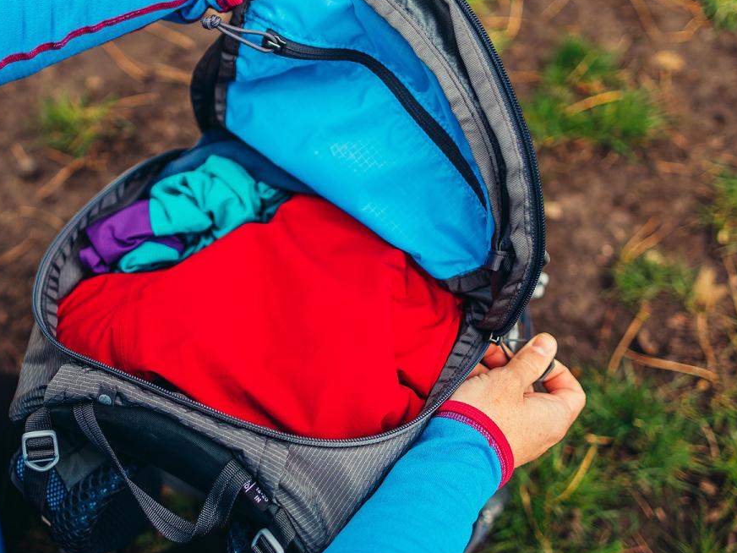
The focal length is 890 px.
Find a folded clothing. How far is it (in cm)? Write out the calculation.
Position in the image: (280, 324)
Opposite edges: (57, 312), (454, 332)
Size in the image = √((454 - 57)² + (332 - 312)²) = 398 px
True size ≈ 24.5 cm
Depth = focal length · true size / size in the image = 890 · 24.5 / 398 = 54.8 cm
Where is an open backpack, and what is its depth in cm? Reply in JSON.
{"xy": [376, 159], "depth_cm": 56.0}
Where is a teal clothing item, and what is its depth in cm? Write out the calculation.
Position in the image: (202, 211)
Opposite edges: (117, 265), (259, 181)
Size in the image = √((259 - 117)² + (265 - 181)²) = 165 px
True size ≈ 11.3 cm
Depth = focal length · true size / size in the image = 890 · 11.3 / 165 = 61.0 cm
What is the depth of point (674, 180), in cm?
78.8
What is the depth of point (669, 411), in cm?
72.0
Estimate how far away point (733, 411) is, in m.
0.713
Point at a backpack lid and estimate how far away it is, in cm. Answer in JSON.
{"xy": [388, 113], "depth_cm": 55.8}
